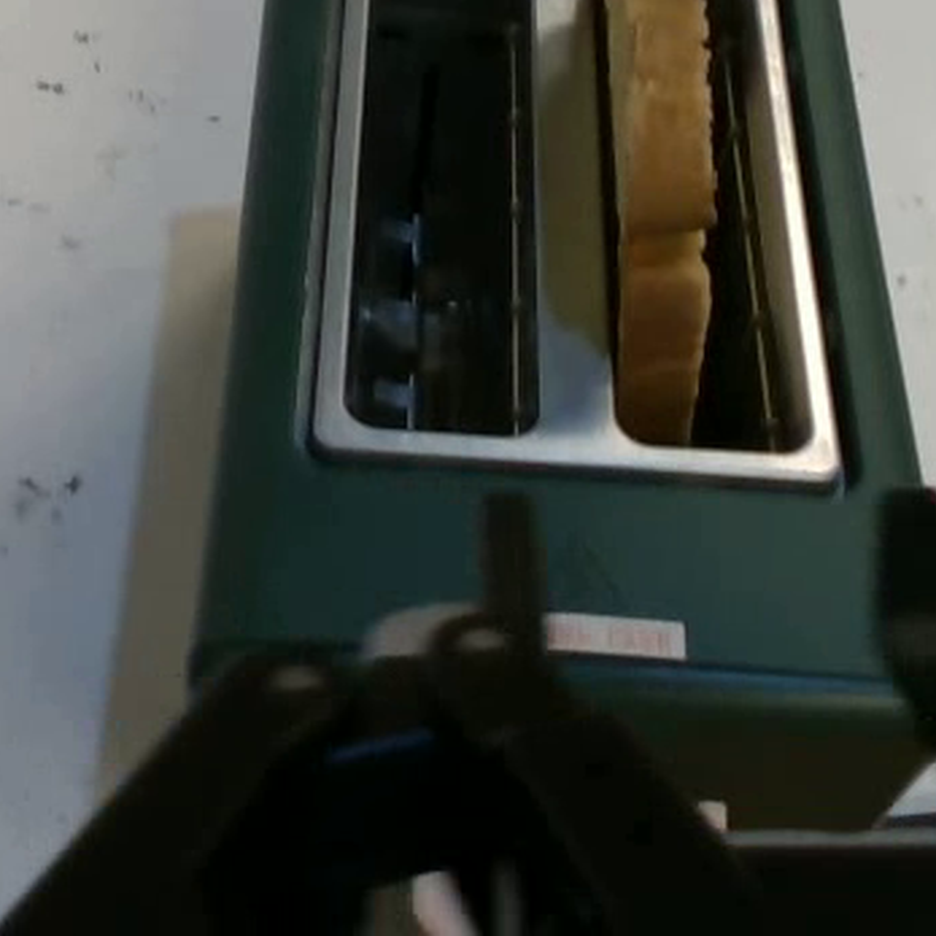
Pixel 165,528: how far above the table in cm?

~0.0 cm

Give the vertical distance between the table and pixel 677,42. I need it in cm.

~20.8 cm

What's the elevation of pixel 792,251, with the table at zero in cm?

~15.9 cm

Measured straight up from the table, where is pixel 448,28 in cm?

~12.8 cm

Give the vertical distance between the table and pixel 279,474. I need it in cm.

~16.3 cm

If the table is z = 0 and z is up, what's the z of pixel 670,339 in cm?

~16.6 cm

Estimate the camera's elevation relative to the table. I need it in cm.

~40.1 cm

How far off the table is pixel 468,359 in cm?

~7.7 cm

